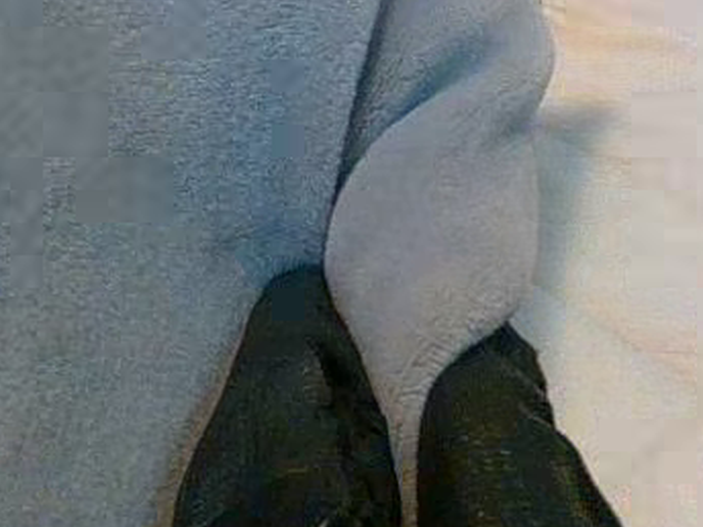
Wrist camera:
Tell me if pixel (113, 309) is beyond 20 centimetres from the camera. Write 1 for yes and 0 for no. 0
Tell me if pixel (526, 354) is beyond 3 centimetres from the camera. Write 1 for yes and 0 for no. 1
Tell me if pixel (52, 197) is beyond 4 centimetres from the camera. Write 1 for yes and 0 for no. 1
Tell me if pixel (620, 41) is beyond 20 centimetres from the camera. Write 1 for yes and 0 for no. 1
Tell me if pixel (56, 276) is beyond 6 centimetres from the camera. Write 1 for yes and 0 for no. 1
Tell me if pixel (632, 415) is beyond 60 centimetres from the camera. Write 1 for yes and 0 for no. 0
